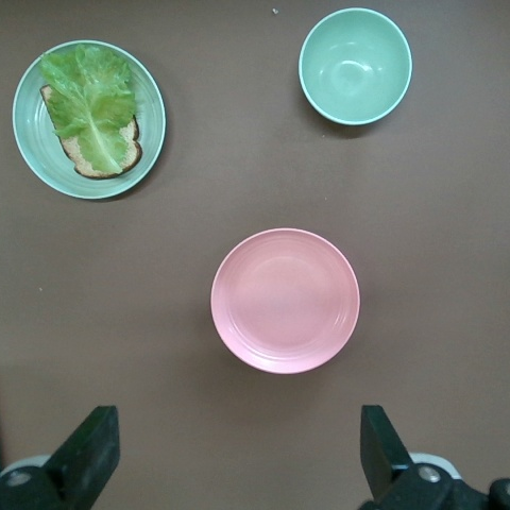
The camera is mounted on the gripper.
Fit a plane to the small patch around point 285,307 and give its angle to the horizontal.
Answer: 1°
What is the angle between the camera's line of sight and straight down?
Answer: 6°
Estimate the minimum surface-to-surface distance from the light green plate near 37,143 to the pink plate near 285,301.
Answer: 0.15 m
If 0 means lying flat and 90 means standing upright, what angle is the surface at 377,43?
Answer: 30°
